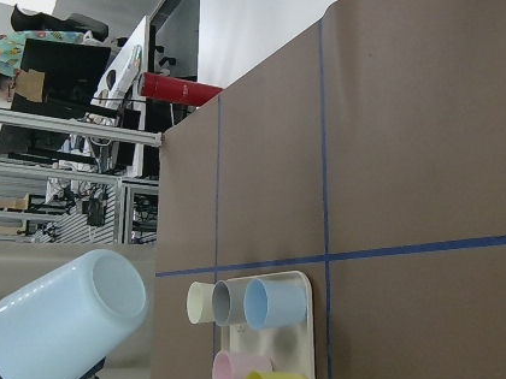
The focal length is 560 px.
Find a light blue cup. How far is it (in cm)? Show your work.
Pixel: (275, 305)
Opposite edges: (245, 303), (306, 303)
Size in pixels = 306 − 245 = 61 px
Physical size ≈ 9.5 cm
Depth = focal length × physical size ÷ size in pixels = 560 × 9.5 ÷ 61 = 87.2 cm
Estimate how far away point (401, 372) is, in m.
0.68
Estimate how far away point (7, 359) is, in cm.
39.4
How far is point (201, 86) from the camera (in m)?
1.49
